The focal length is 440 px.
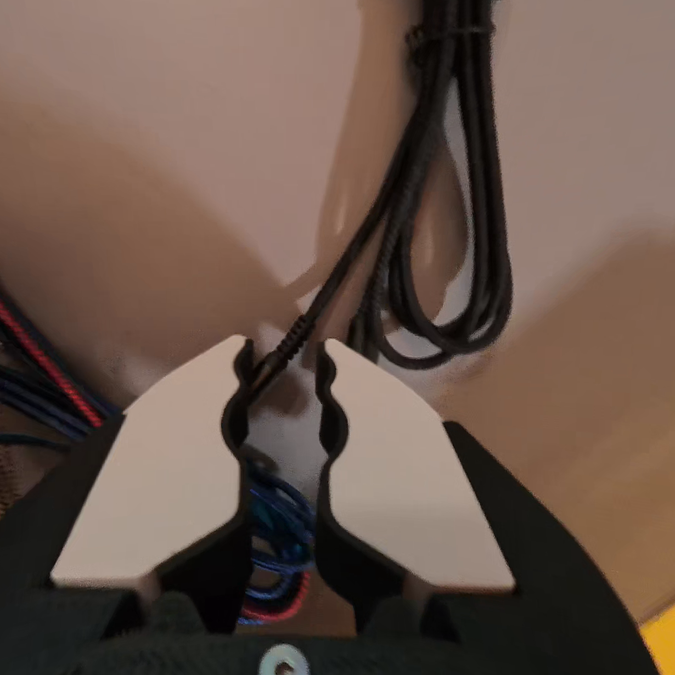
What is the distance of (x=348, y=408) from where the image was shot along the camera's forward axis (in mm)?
99

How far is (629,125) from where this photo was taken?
0.511ft

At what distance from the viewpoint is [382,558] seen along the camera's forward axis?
0.07 meters

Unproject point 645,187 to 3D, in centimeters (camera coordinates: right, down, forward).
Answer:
(9.7, -4.6, 16.0)

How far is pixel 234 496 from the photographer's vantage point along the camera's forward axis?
0.240 ft

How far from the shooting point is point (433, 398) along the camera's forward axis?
0.16 metres

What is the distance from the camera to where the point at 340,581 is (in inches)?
2.90

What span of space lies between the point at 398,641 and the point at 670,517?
0.600ft

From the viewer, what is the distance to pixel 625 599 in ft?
0.62

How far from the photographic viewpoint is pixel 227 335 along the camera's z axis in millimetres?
150

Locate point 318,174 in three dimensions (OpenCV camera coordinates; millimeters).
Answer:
(-8, -51, 146)

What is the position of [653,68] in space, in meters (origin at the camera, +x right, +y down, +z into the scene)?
(0.093, -0.080, 0.154)

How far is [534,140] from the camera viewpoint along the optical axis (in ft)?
0.50
